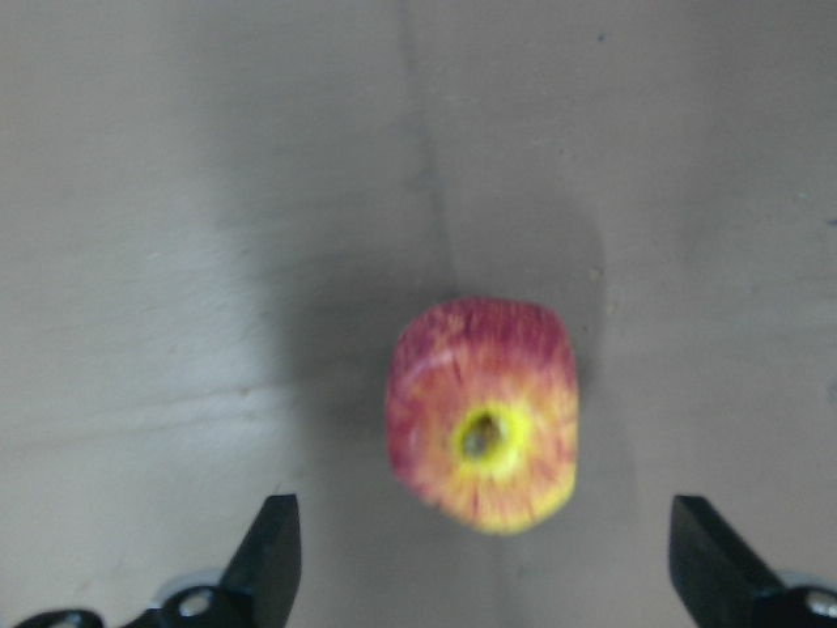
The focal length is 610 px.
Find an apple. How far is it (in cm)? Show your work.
Location: (484, 382)
Opposite edges: (476, 529), (486, 297)
Apparent size = sqrt((486 - 476)^2 + (529 - 297)^2) = 232 px
True size ≈ 6.6 cm
Distance = focal length * true size / apparent size = 610 * 6.6 / 232 = 17.4 cm
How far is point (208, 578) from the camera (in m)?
0.249
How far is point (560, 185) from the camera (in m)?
0.208
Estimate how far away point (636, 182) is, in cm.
20.7
